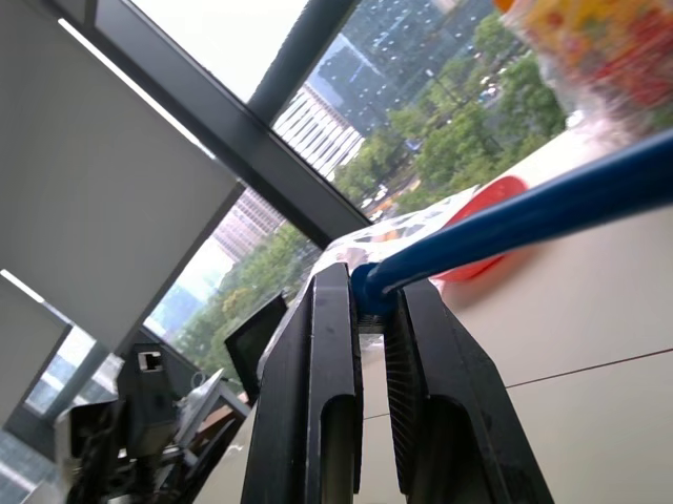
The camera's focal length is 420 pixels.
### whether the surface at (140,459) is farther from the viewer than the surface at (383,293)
Yep.

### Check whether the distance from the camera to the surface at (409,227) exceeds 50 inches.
Nope.

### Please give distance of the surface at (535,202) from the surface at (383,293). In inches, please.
1.3 inches.

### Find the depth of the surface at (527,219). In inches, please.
2.0 inches.

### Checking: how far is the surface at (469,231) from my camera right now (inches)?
2.3 inches.

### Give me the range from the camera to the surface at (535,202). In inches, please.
2.0 inches.

